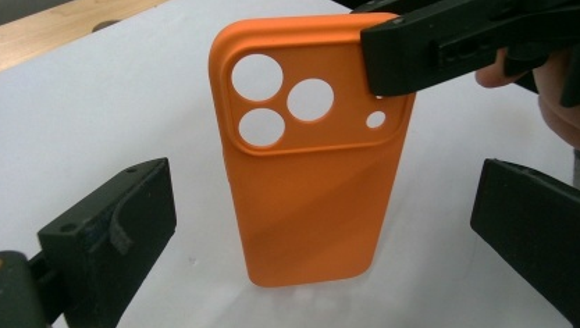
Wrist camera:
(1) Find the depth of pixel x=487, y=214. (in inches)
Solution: 3.6 in.
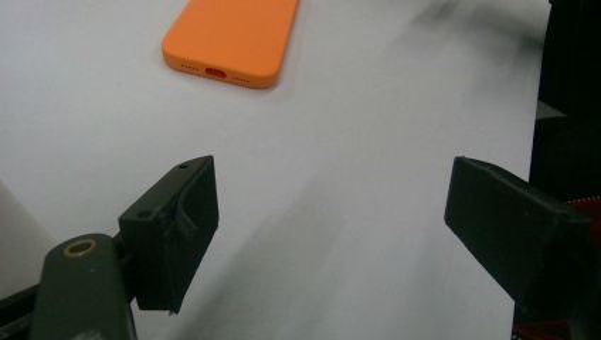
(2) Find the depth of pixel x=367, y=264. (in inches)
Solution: 5.7 in.
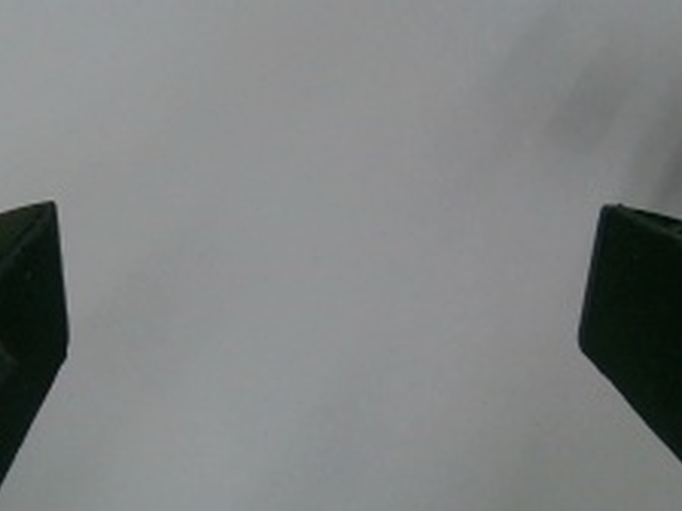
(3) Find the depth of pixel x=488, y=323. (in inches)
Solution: 11.5 in.
